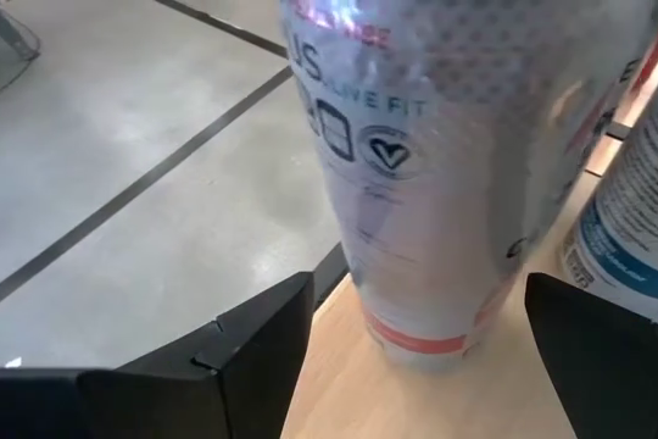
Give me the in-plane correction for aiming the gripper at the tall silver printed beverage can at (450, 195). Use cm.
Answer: Move 0.0 centimetres to the right and 3.7 centimetres up to align with the tall silver printed beverage can at (450, 195).
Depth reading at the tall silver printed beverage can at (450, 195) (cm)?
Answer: Somewhere near 6.7 centimetres.
